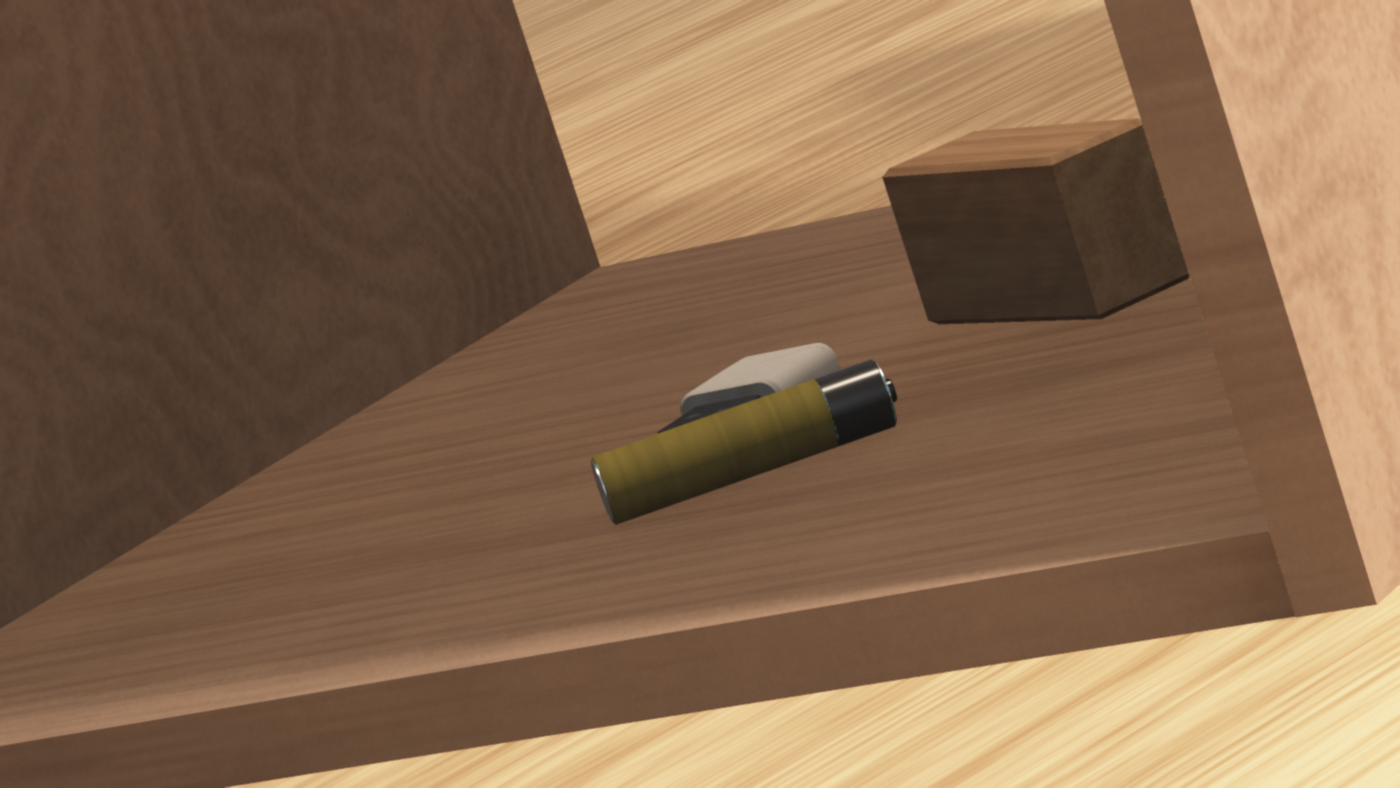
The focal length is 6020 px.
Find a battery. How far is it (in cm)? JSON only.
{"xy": [745, 441], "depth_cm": 87.1}
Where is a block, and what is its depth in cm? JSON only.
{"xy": [1036, 223], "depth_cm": 91.0}
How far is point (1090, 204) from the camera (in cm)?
90.5
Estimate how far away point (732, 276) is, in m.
1.05
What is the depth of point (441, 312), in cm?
105.8
